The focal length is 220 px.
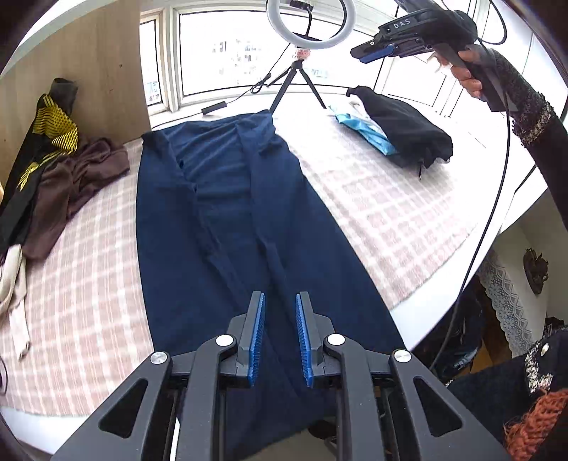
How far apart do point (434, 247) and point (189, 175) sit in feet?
1.441

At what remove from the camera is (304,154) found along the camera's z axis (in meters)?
0.401

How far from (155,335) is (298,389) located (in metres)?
0.160

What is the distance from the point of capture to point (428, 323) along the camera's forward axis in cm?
24.5

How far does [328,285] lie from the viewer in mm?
252

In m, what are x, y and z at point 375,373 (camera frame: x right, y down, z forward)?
(0.033, 0.046, 0.062)

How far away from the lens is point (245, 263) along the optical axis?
25.7 cm

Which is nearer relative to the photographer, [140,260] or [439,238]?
[140,260]

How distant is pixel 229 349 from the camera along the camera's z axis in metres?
0.070

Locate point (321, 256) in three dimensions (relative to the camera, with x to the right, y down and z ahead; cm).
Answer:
(5.0, 1.9, 27.3)

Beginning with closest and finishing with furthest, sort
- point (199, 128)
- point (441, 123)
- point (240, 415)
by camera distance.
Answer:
point (240, 415)
point (199, 128)
point (441, 123)

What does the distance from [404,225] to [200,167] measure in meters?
0.362

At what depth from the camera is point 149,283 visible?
222 millimetres

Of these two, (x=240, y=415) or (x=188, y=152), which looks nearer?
(x=240, y=415)

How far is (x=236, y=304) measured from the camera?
0.743ft

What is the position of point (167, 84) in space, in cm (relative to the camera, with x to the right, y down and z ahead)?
(-29.7, -41.1, 40.2)

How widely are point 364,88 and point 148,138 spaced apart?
54.0cm

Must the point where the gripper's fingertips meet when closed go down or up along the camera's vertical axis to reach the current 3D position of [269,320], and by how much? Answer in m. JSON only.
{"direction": "down", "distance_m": 0.049}

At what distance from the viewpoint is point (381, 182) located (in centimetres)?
38.9

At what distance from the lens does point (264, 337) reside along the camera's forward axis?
212 mm

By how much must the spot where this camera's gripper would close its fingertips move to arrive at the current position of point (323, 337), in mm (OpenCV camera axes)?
(17, 4, -50)

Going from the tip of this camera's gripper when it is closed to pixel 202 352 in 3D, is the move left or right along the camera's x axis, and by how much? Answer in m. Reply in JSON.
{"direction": "left", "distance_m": 0.027}

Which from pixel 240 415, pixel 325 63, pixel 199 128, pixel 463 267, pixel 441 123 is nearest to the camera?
pixel 240 415

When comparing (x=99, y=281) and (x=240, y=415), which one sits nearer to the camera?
(x=240, y=415)

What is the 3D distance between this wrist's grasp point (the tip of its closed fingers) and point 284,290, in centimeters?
11.3

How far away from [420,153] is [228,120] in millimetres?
441

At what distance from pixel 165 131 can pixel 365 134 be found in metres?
0.470
